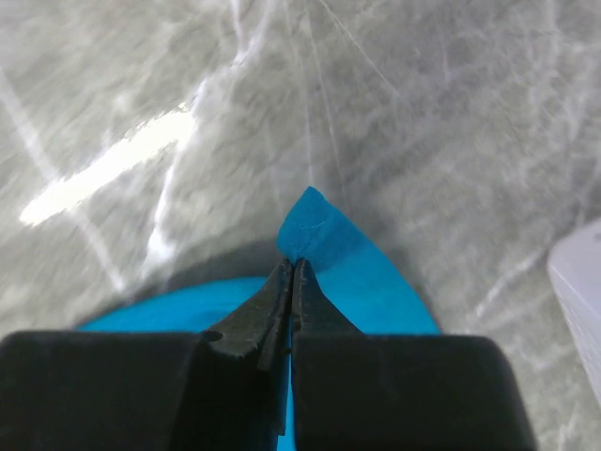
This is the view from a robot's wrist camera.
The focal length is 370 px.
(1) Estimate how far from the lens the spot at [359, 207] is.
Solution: The depth is 17.9 centimetres.
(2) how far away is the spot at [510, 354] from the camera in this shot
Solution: Close to 22.5 centimetres.
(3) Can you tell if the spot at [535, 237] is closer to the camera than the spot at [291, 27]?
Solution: No
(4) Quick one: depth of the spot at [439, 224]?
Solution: Roughly 18.6 centimetres.
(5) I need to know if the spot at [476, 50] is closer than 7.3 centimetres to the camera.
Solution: No
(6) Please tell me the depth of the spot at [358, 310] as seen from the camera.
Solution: It's about 19.0 centimetres away.
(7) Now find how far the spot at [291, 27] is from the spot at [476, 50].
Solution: About 8.0 centimetres apart.
